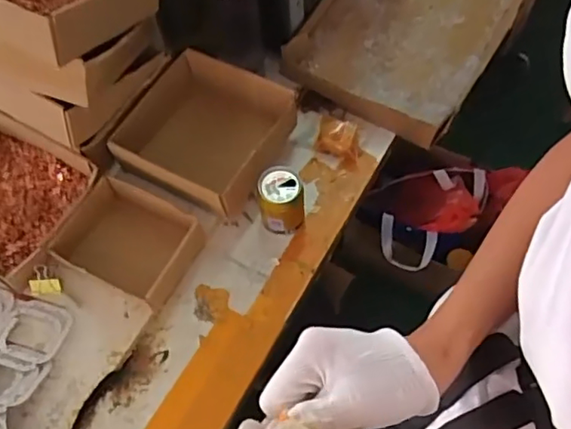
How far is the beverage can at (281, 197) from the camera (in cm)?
82.3
